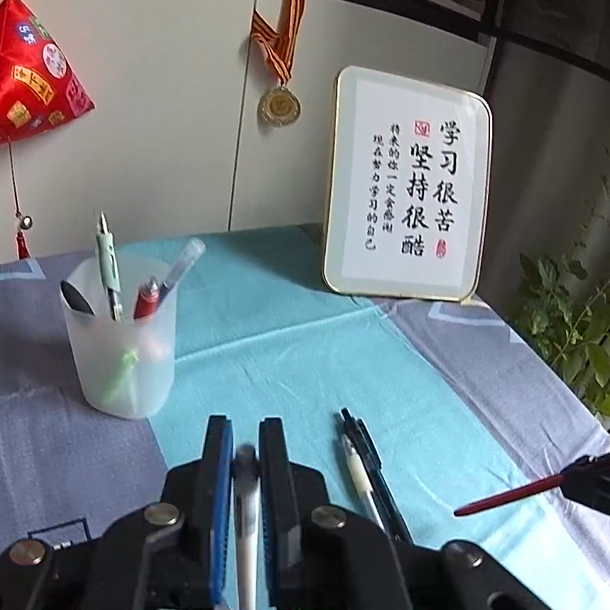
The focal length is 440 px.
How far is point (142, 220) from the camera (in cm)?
68.3
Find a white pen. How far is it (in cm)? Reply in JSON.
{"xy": [246, 477], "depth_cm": 11.7}
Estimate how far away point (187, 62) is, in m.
0.541
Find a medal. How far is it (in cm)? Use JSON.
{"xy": [278, 109], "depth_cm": 62.8}
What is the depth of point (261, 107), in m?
0.627
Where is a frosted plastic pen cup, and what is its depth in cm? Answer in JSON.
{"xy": [124, 361], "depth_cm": 26.3}
